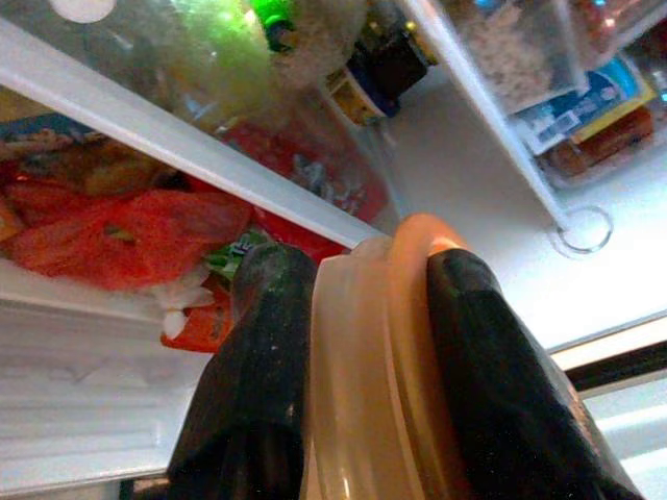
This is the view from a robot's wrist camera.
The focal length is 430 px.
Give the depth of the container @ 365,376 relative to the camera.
Around 72 millimetres.
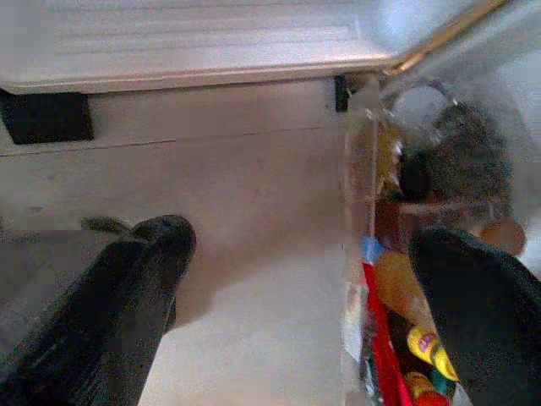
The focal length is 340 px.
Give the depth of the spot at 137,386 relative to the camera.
Around 71 millimetres.
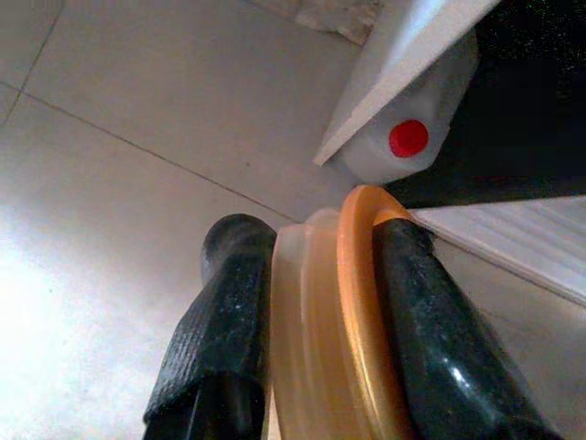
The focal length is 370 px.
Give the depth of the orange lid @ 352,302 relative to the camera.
Around 69 millimetres.
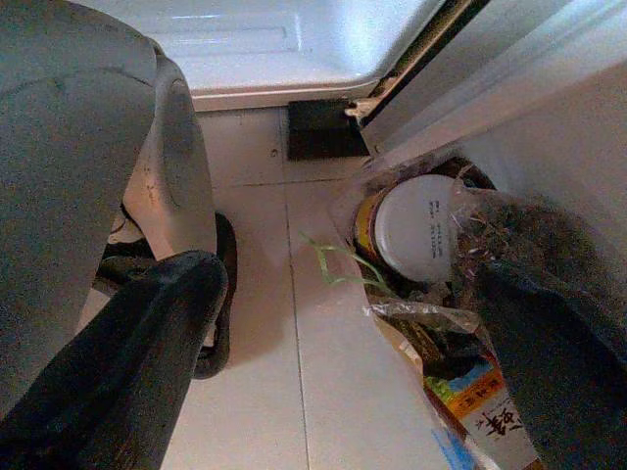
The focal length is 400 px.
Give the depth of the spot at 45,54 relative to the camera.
Around 114 millimetres.
